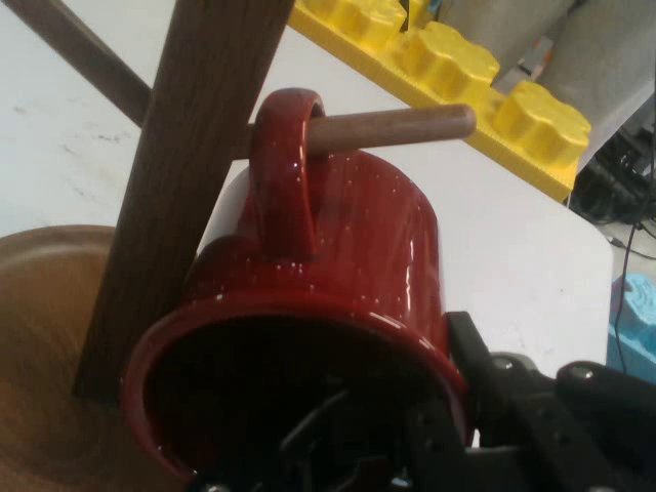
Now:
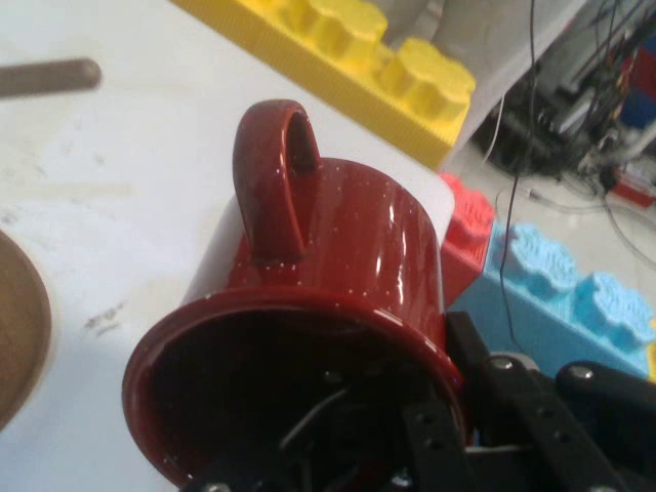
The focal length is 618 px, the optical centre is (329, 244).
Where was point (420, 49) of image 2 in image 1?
[534, 92]
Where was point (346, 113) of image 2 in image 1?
hidden
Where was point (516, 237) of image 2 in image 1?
[629, 289]
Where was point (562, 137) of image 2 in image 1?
[646, 180]
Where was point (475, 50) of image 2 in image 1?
[586, 93]
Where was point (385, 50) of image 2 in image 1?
[495, 93]
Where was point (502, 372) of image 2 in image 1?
on the gripper
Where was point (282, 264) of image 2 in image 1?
moved
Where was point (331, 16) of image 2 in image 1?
[447, 59]
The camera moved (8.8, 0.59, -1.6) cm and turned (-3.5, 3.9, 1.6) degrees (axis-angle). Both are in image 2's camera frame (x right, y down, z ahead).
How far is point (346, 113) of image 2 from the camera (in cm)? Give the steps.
In image 1: hidden, so can't triangulate
Depth by eye ~ 85.6 cm
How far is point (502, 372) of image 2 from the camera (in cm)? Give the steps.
In image 1: it moves with the camera, so can't triangulate
Depth by eye ~ 13.5 cm
